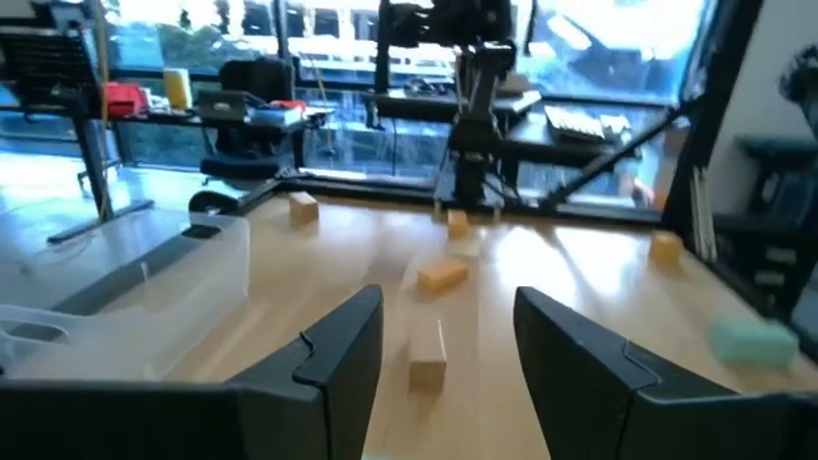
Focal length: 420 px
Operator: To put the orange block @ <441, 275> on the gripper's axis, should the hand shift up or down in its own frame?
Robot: Down.
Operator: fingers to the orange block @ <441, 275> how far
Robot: 0.39 m.
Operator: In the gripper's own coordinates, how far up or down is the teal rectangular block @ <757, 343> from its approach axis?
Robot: 0.18 m down.
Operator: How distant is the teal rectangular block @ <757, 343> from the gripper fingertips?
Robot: 0.44 m.
